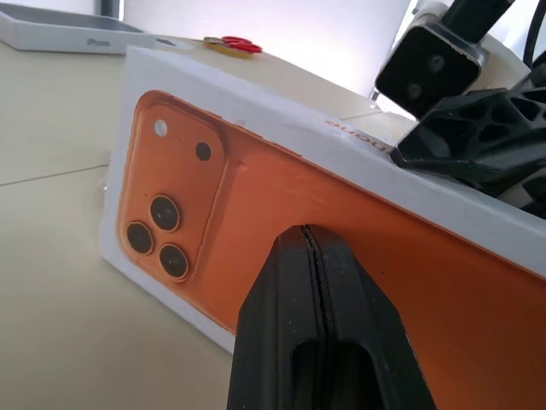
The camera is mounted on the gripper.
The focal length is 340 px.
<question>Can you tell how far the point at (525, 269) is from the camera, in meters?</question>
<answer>Maybe 0.089m.</answer>
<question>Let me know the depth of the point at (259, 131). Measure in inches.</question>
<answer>That's 4.3in.</answer>
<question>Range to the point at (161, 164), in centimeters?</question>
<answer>About 12.7cm.</answer>
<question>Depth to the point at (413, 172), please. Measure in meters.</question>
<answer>Looks like 0.096m.</answer>
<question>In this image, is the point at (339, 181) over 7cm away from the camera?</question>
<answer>Yes</answer>
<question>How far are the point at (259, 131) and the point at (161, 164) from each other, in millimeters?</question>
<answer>That's roughly 43mm.</answer>
